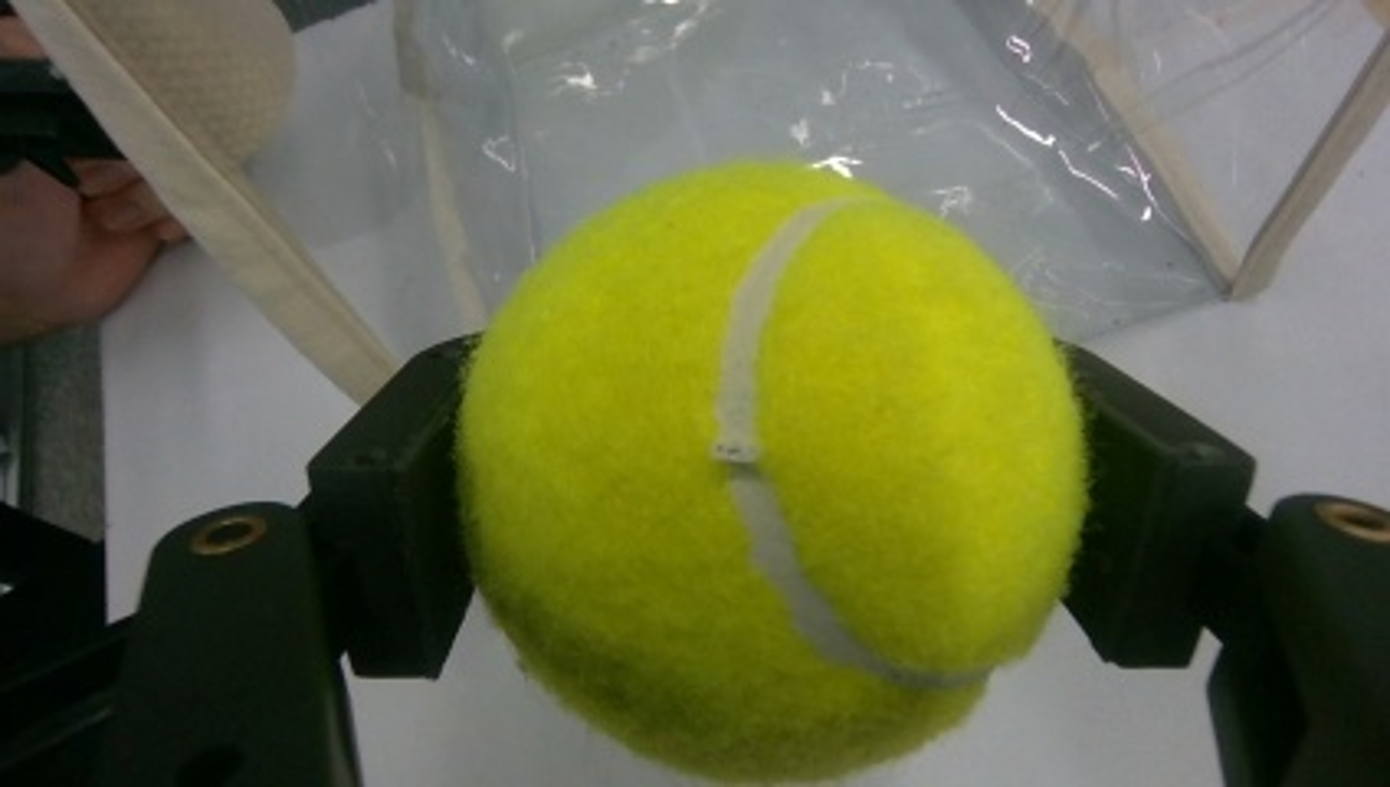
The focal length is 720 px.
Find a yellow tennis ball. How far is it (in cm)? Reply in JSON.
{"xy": [772, 470], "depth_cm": 6.2}
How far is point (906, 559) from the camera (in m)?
0.061
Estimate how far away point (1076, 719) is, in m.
0.197
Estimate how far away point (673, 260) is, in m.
0.070
